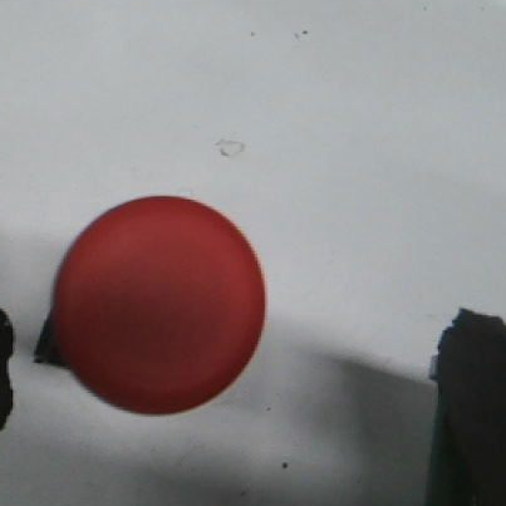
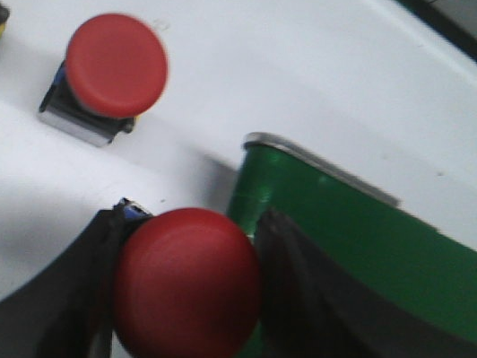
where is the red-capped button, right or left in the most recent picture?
left
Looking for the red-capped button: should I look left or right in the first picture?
left
